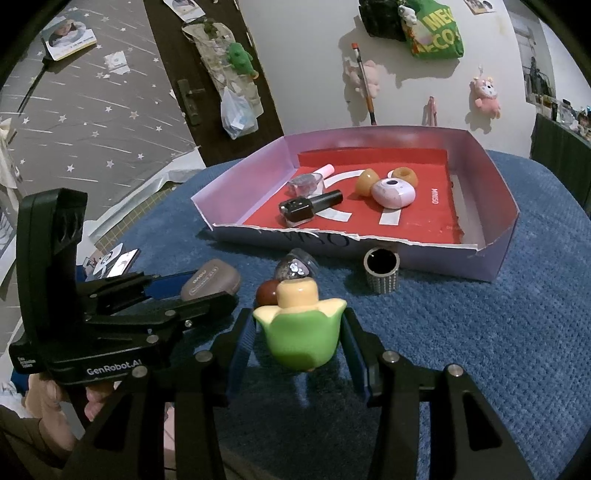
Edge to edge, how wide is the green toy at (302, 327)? about 39 mm
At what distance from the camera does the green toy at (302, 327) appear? about 100 mm
